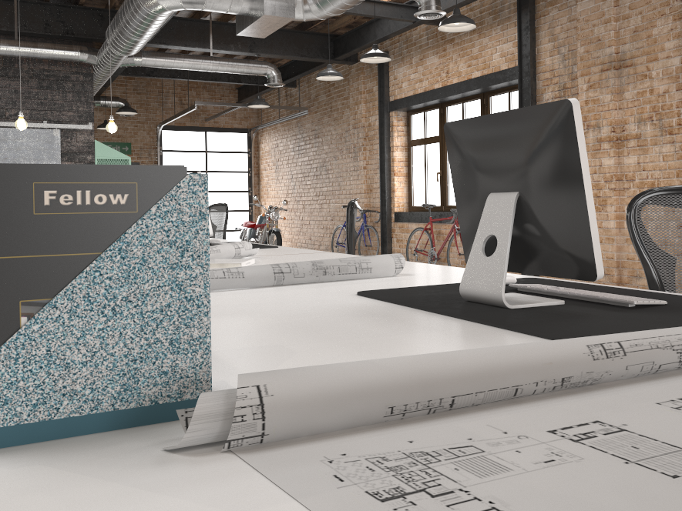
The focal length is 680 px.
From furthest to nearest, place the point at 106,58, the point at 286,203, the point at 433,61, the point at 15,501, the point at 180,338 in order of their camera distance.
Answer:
1. the point at 286,203
2. the point at 433,61
3. the point at 106,58
4. the point at 180,338
5. the point at 15,501

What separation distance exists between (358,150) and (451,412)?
37.1 ft

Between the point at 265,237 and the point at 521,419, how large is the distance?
501 inches

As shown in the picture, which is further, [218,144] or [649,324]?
[218,144]

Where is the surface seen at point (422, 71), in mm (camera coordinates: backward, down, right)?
(-10175, -2796, 1238)

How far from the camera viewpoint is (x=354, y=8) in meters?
8.88

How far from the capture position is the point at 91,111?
33.5ft

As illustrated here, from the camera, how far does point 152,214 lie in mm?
817

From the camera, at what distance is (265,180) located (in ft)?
53.5

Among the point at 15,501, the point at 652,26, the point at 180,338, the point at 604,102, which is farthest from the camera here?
the point at 604,102

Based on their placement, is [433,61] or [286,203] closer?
[433,61]

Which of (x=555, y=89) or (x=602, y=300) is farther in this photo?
(x=555, y=89)

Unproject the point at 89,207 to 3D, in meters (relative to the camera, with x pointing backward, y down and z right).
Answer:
(-0.79, -0.06, -0.29)

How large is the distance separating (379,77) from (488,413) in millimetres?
10800

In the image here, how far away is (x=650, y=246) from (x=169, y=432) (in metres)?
2.04

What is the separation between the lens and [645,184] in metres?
6.79

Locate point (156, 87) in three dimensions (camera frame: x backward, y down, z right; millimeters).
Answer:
(-15517, -3876, -4243)

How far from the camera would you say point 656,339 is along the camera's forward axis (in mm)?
1015

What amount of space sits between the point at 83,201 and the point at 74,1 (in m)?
10.8

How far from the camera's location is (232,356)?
1.20 metres

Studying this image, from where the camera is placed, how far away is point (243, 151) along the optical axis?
16.6 m

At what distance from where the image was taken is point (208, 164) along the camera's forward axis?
16192 millimetres

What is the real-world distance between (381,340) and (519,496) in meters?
0.71
